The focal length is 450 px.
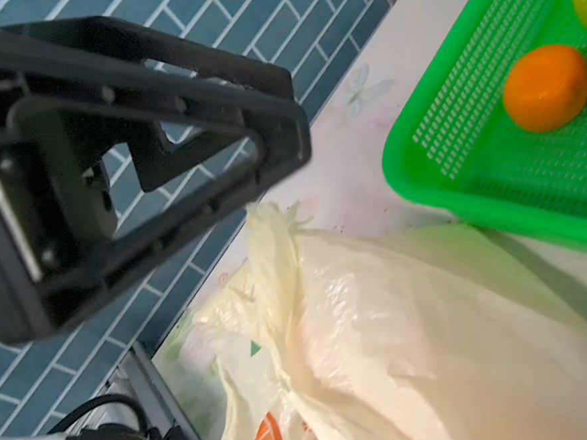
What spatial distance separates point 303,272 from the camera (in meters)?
0.300

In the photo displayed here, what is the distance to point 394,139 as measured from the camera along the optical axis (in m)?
0.428

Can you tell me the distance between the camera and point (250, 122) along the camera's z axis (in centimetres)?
11.8

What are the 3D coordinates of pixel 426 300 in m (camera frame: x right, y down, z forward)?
(0.079, 0.045, 0.256)

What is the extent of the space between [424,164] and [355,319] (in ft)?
0.746

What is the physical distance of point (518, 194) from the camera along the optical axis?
421mm

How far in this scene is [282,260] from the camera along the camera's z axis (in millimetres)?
304

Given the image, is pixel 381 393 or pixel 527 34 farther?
pixel 527 34

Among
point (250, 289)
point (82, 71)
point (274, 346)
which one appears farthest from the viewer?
point (250, 289)

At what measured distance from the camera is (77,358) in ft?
2.269

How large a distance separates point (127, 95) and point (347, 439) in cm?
17.2

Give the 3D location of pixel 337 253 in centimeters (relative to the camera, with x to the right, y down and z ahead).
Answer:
(3.0, 2.2, 29.4)

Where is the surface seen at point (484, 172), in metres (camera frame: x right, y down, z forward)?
(0.200, -0.044, 0.459)

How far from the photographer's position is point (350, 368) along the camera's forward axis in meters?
0.242

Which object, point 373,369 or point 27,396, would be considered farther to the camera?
point 27,396

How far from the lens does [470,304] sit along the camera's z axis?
0.868 feet

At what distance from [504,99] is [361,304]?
288 millimetres

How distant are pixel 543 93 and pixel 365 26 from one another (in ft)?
1.636

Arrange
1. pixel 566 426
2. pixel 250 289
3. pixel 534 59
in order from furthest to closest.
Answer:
pixel 534 59, pixel 250 289, pixel 566 426

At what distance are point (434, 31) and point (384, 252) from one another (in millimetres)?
490

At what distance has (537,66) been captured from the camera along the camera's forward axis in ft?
1.352

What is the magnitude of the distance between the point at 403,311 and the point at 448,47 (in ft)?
0.999
